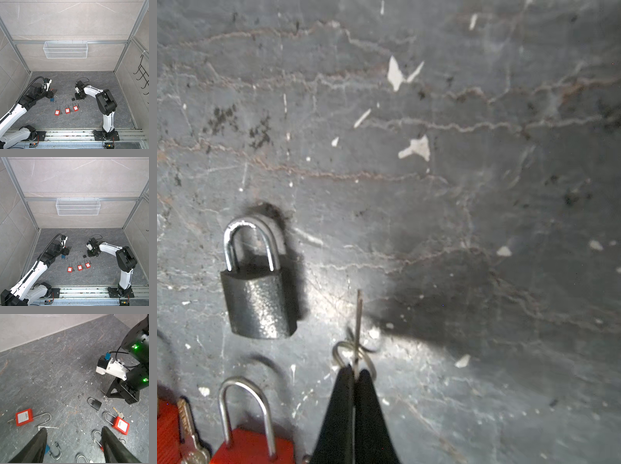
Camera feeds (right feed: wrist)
<question>How far back from the lens is the thin key at x=359, y=317 in cm? Roughly is fine. Tell me briefly.</question>
<answer>The camera is 11 cm from the thin key at x=359, y=317.</answer>
<question>Okay, the surface at x=343, y=354 versus the surface at x=513, y=80: which one's closer to the camera? Tell me briefly.</question>
<answer>Going with the surface at x=513, y=80.</answer>
<question>Need to know the nearer one: the surface at x=610, y=297 or the surface at x=161, y=316. Tell me briefly.</question>
<answer>The surface at x=610, y=297 is in front.</answer>
<question>If I'm looking through this camera, how far away is the small black padlock at x=258, y=301 in cm? Roughly is fine. Tell me briefly.</question>
<answer>That's 10 cm.</answer>
<question>The surface at x=609, y=346 is how far from the small black padlock at x=258, y=301 in cm? Roughly is fine. Tell me briefly.</question>
<answer>About 13 cm apart.</answer>
<question>Does the surface at x=384, y=109 fall at a range of less than 21 cm from the camera? Return a boolean.</question>
<answer>True</answer>
<question>Calculate the distance from the surface at x=280, y=46 to the thin key at x=359, y=317. I need it in cm. Roughly is fine. Tell me briefly.</question>
<answer>~10 cm</answer>
<question>Tell me the distance from the viewpoint to the surface at x=280, y=46. I need it in cm. Roughly is fine. Tell me briefly.</question>
<answer>Roughly 9 cm.</answer>
